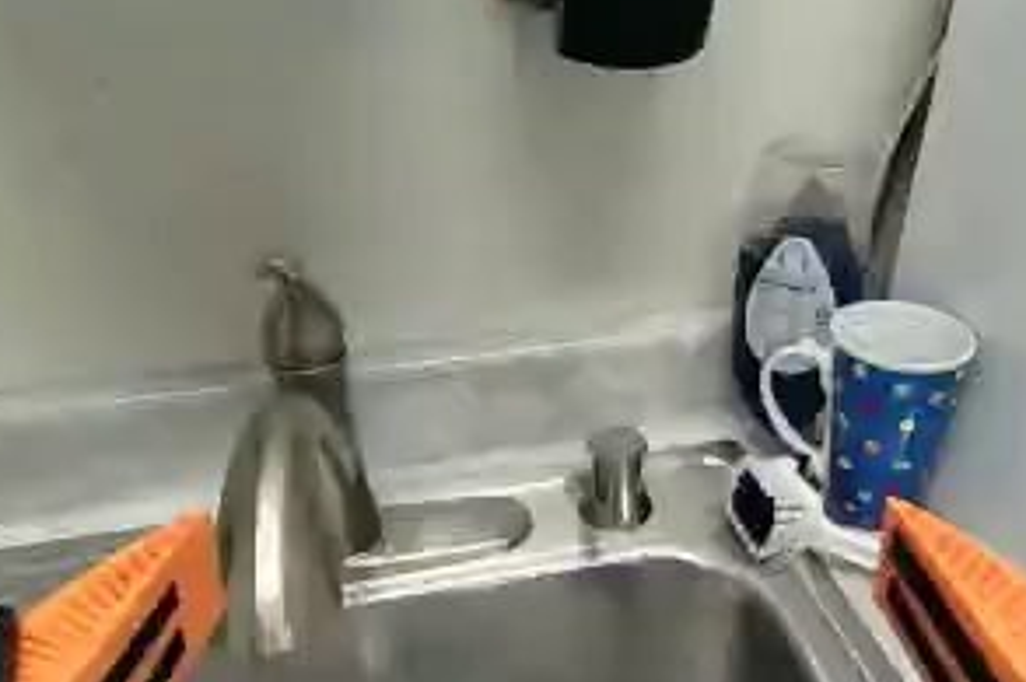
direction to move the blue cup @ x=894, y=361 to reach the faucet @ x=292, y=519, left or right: left
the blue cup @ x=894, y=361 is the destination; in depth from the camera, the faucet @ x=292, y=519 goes farther
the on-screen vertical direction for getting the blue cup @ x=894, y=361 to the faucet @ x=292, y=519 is down
